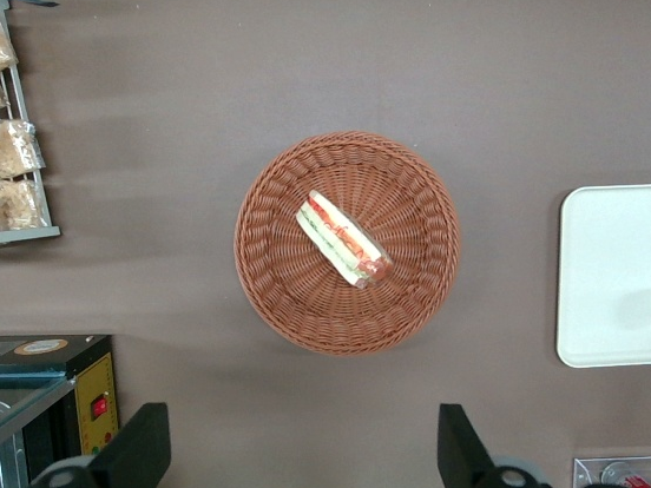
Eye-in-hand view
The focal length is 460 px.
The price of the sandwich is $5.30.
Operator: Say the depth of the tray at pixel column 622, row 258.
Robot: In this image, the depth of the tray at pixel column 622, row 258 is roughly 0.632 m.
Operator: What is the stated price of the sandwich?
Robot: It is $5.30.
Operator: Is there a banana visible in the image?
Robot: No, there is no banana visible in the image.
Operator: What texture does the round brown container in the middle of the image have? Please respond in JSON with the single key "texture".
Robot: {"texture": "woven wicker"}
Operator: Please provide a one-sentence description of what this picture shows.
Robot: A wrapped sandwich rests in a round wicker basket on a grey surface, with a white tray to the right, packaged items on a rack at the upper left, and a black and yellow appliance at the lower left.
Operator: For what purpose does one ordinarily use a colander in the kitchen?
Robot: A colander is ordinarily used to drain liquid from foods such as cooked pasta or washed vegetables.
